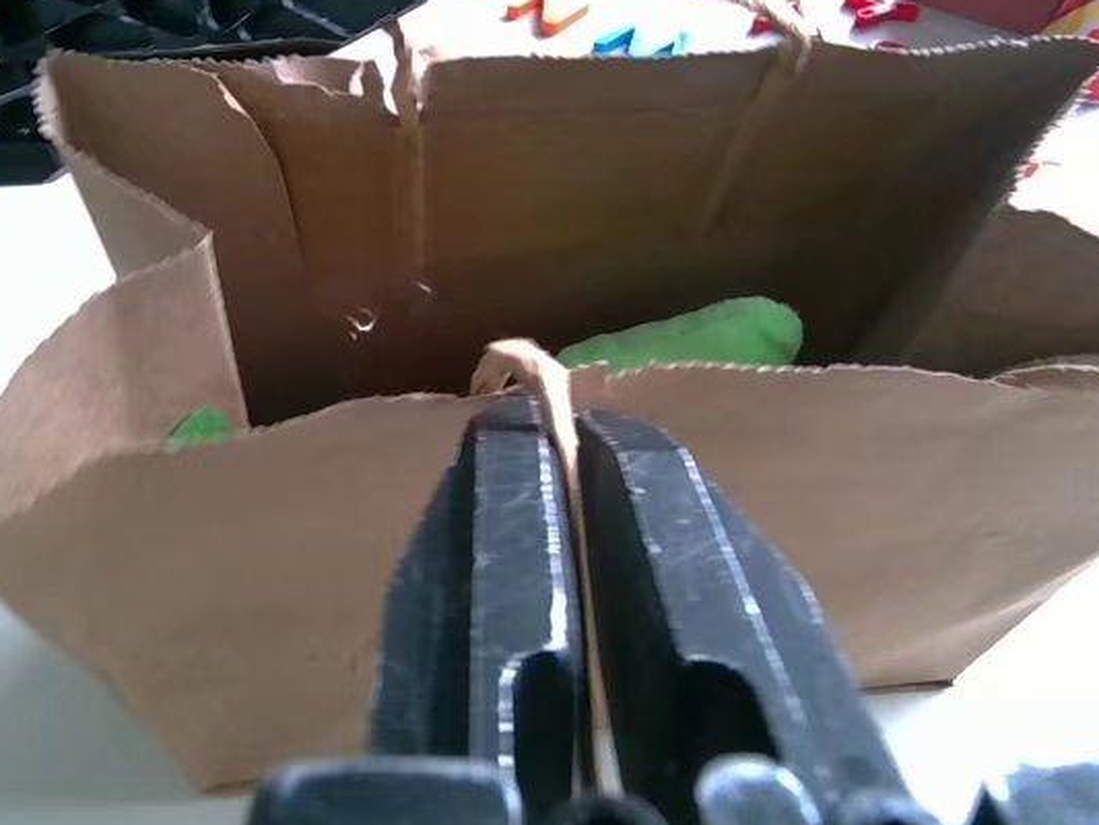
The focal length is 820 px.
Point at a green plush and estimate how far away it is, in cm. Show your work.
Position in the image: (687, 339)
Opposite edges: (598, 334), (802, 329)
Size in pixels = √((802 - 598)² + (334 - 329)²) = 204 px
True size ≈ 5.5 cm
Depth = focal length · true size / size in pixels = 820 · 5.5 / 204 = 22.1 cm
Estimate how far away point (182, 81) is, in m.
0.141
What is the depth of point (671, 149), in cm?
19.9
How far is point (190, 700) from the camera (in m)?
0.154
